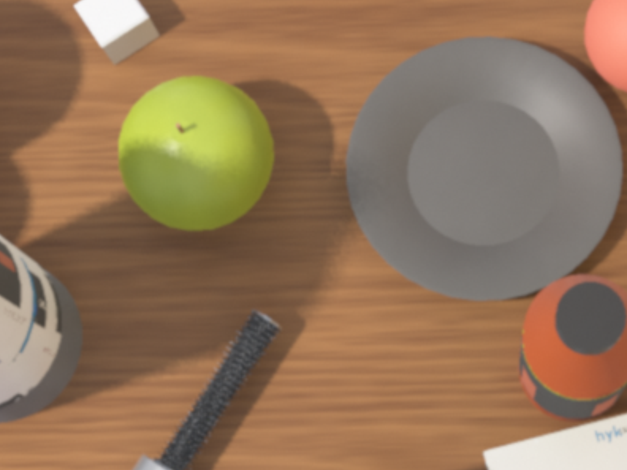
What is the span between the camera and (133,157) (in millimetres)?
749

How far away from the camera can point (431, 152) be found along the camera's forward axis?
79.6 cm

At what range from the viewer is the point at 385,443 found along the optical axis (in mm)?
765

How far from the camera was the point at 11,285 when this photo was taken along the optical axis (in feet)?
2.233

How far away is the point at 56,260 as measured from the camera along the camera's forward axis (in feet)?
2.658

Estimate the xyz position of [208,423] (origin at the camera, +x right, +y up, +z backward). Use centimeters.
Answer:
(-5.4, -9.7, -75.9)

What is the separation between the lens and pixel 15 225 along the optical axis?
818 millimetres

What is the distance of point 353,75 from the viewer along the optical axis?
0.817 m

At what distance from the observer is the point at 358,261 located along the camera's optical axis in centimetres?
79.0

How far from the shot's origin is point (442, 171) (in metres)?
0.793
